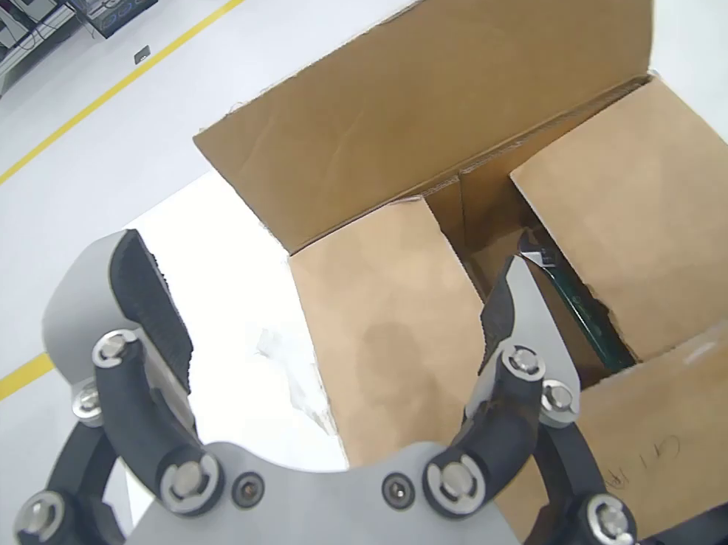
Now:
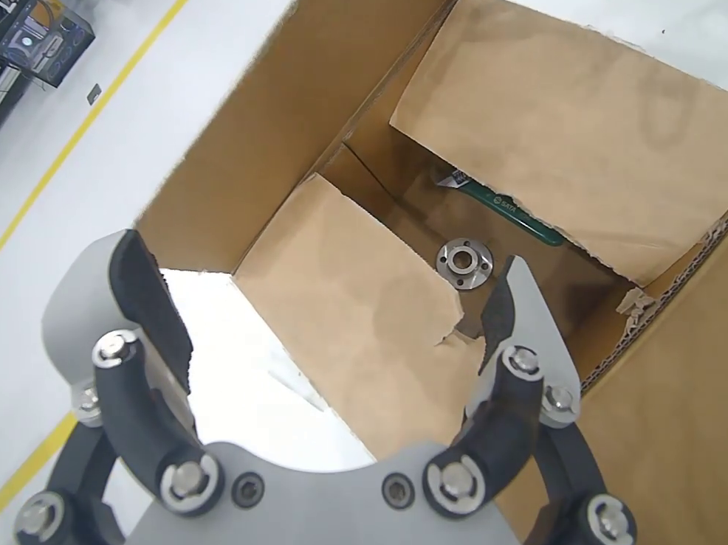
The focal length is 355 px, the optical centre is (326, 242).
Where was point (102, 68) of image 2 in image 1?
[156, 32]
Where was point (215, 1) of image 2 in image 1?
out of view
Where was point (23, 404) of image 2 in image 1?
out of view
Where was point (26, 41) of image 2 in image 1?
out of view
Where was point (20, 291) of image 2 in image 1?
[13, 226]
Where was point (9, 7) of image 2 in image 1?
out of view
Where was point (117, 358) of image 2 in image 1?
on the gripper
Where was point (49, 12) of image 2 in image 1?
out of view
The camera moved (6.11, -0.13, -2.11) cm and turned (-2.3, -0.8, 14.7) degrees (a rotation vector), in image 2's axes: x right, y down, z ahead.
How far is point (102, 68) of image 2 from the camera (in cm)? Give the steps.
In image 1: (156, 32)
Lens distortion: too large to triangulate
Estimated depth ≈ 212.6 cm
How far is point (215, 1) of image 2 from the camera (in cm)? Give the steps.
In image 1: out of view, so can't triangulate
Estimated depth ≈ 177.8 cm
